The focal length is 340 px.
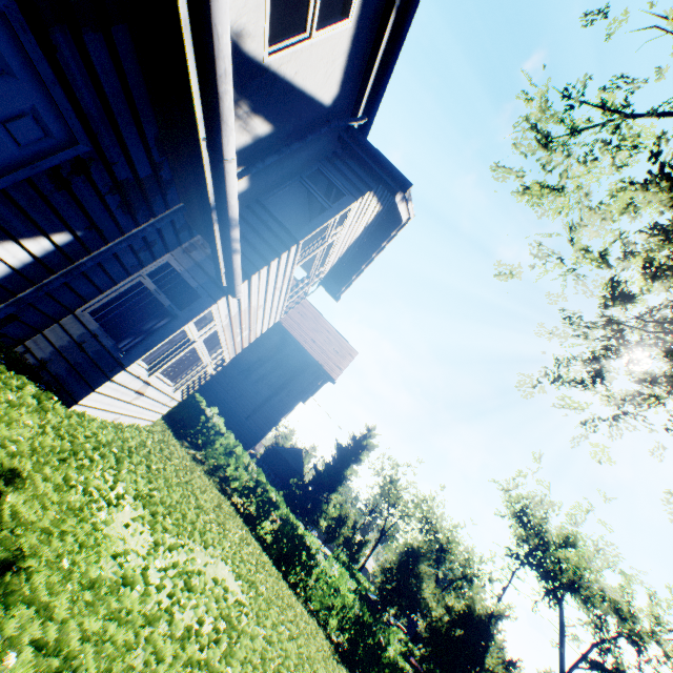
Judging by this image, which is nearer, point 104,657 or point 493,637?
point 104,657

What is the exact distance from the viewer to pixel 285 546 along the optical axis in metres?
12.5

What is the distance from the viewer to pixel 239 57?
375 cm

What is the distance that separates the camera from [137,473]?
5195 millimetres

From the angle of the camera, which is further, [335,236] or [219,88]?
[335,236]

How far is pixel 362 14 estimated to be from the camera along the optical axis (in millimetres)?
4625

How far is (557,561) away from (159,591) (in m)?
39.3

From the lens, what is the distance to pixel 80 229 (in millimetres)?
3949

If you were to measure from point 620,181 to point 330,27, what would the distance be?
11.8 m

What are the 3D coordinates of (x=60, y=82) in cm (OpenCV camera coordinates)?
(-224, -207, 274)

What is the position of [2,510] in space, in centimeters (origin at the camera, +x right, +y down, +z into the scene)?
(-230, 120, 232)

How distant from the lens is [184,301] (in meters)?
5.72

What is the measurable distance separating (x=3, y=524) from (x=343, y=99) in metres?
6.90

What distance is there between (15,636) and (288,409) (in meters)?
16.2

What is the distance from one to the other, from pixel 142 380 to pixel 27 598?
394cm

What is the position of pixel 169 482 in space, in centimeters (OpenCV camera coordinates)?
(-341, 298, 688)

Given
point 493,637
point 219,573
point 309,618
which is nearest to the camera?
point 219,573

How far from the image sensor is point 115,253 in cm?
466

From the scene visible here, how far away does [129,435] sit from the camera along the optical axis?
6.34 m

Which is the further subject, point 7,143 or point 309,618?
point 309,618

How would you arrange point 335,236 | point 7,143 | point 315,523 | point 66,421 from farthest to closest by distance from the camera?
point 315,523, point 335,236, point 66,421, point 7,143

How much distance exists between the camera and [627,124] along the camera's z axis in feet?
34.7

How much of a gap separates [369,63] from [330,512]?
40484 mm
